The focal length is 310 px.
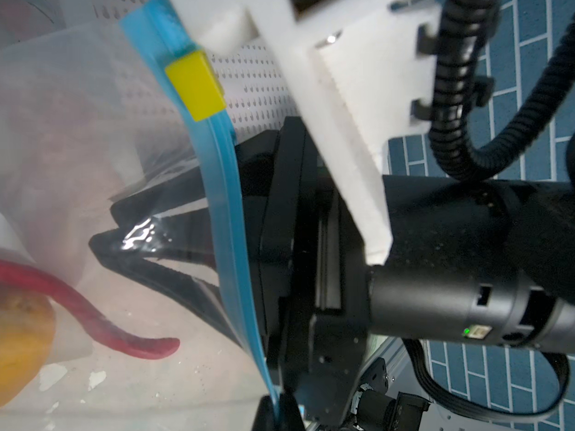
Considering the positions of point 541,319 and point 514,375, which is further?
point 514,375

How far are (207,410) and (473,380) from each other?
65.9cm

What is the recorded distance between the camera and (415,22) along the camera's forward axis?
70mm

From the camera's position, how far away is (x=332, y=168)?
0.073 metres

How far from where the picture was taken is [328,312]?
84mm

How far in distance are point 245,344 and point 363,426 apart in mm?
517

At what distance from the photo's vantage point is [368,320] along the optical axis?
3.29 inches

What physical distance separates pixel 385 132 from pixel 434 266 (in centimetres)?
4.2

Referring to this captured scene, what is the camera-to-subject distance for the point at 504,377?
0.669m

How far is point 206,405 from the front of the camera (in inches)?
13.28

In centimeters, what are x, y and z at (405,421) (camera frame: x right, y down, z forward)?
(17.3, 28.4, 45.1)

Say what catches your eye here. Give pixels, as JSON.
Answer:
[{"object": "blue zipper", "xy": [228, 195]}]

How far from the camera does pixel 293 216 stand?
95 millimetres

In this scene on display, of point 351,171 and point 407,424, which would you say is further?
point 407,424

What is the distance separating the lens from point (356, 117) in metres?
0.080

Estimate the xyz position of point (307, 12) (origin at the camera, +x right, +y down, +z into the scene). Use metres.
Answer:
(0.003, -0.034, 0.058)

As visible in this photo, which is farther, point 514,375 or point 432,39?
point 514,375
